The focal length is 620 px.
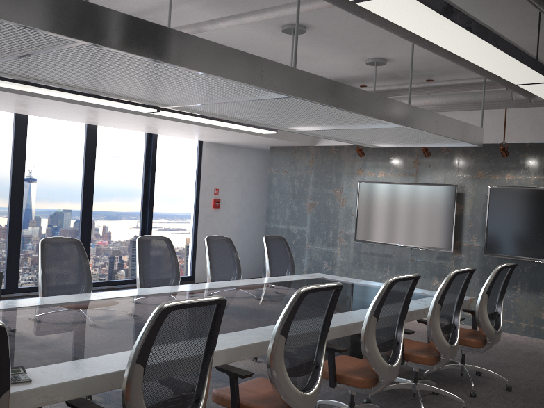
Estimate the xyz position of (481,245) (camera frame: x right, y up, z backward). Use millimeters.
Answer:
(2890, -565, -8628)

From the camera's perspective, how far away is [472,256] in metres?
8.72

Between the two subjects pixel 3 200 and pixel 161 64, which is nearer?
pixel 161 64

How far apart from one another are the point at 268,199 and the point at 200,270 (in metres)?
1.78

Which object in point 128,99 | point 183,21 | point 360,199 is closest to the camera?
point 128,99

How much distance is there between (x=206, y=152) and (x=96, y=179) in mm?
2320

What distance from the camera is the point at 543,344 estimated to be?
779 cm

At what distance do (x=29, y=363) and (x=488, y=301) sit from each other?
164 inches

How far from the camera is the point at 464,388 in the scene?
5644 millimetres

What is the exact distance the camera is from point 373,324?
4006 millimetres

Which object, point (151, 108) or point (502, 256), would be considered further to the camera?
point (502, 256)

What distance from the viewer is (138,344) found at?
2534 millimetres

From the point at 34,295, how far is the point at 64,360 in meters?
6.16

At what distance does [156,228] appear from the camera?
10.4 meters

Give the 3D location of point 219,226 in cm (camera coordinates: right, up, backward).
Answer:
(-98, -41, -1147)

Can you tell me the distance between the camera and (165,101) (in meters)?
4.80

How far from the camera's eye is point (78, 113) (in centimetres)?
781

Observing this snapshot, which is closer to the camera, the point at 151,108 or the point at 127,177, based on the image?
the point at 151,108

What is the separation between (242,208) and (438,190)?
13.9ft

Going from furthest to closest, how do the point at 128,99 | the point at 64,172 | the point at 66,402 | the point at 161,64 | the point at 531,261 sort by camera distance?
the point at 64,172, the point at 531,261, the point at 128,99, the point at 161,64, the point at 66,402

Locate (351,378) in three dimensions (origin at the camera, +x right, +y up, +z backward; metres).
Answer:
(0.52, -1.15, -4.08)

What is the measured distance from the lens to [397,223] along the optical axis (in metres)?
9.33

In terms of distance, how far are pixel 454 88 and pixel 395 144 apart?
1242mm
